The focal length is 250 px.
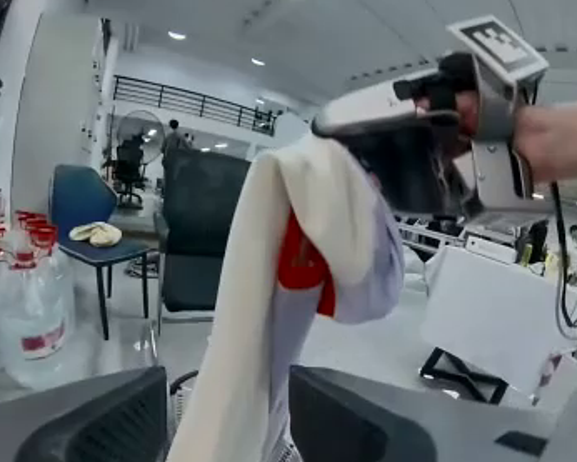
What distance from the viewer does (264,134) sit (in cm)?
623.5

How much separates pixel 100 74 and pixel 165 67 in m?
5.355

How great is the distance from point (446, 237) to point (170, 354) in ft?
9.802

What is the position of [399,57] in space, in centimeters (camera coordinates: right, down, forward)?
(149.2, -217.3, 288.0)

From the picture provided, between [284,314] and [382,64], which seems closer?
[284,314]

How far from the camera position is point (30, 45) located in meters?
0.837

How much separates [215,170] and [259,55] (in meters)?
2.809

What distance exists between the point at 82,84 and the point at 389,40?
3.132 metres

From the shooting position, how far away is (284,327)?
0.472ft

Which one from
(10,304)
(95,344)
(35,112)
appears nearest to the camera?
(10,304)

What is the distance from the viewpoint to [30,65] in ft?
2.876

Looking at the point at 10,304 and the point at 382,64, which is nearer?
the point at 10,304

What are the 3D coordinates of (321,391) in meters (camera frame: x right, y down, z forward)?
(0.012, 0.050, 0.073)

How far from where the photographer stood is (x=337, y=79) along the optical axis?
3.793m

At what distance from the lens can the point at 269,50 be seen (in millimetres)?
3045

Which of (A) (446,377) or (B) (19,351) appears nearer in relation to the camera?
(B) (19,351)

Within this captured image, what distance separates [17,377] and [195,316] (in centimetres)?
100.1

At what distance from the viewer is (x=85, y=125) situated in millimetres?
1286

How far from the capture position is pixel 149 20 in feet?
7.100

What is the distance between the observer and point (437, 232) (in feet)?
9.614

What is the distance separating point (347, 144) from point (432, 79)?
0.078 meters

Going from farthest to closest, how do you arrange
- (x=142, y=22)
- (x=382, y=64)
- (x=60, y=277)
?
(x=382, y=64)
(x=142, y=22)
(x=60, y=277)

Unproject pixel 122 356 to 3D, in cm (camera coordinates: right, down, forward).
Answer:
(-71.3, 56.4, 87.7)
